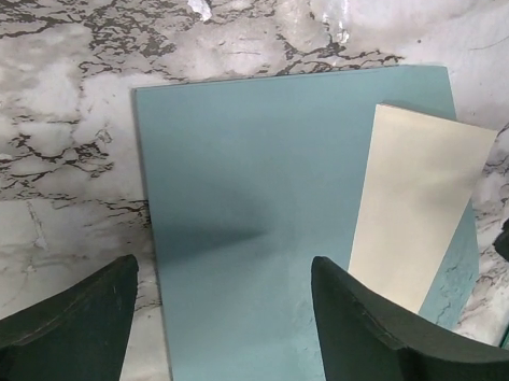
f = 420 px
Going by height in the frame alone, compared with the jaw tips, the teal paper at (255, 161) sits higher.
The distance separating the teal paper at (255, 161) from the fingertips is 4.1 cm.
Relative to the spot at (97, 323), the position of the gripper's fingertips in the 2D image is higher.
